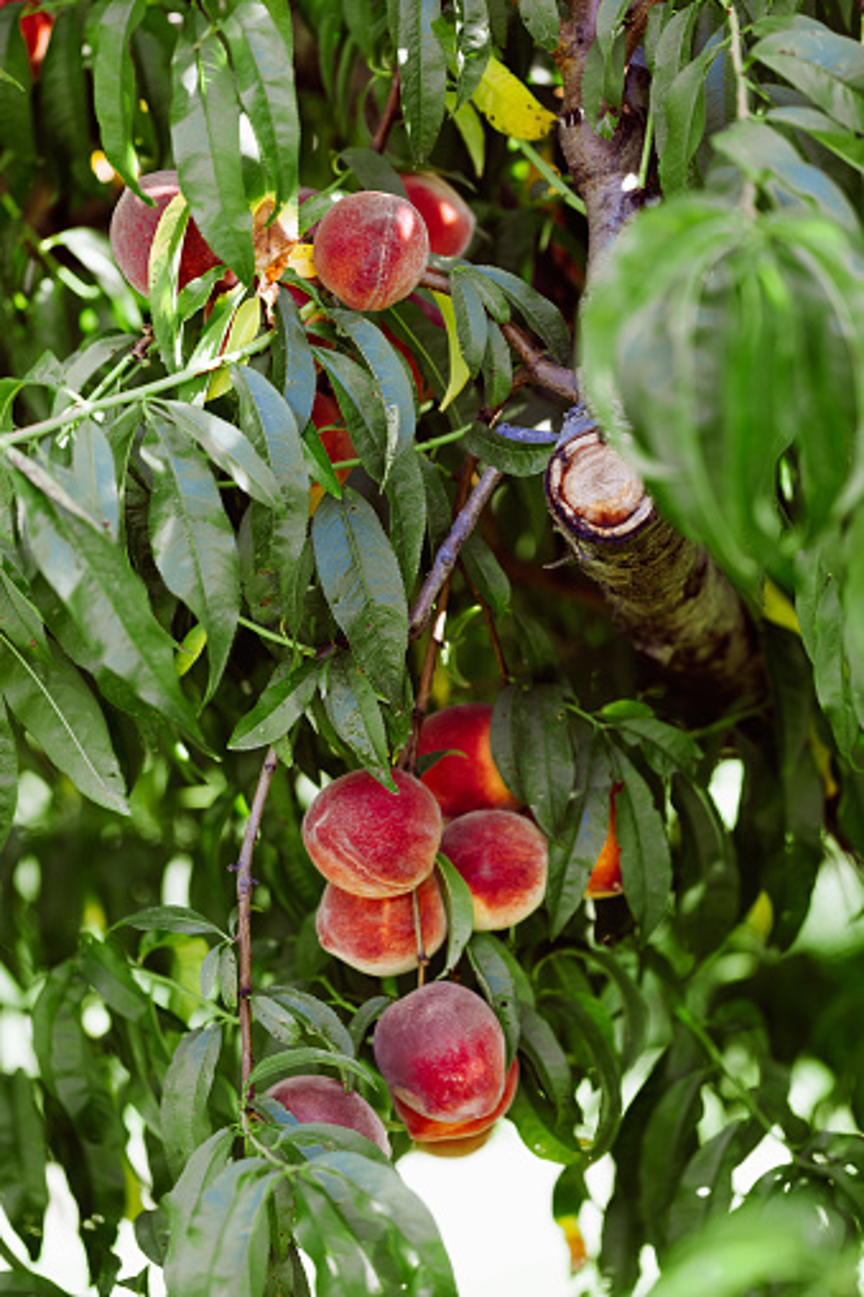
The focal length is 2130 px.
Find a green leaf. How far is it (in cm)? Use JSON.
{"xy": [100, 594], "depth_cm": 83.9}
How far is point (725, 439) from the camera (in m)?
0.698
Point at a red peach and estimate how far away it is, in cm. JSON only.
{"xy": [373, 834], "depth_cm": 107.4}
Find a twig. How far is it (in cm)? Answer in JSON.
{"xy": [248, 918], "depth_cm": 102.3}
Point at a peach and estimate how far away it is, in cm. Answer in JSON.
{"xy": [442, 1053], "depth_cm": 106.7}
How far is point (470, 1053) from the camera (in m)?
1.074
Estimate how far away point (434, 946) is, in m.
1.140
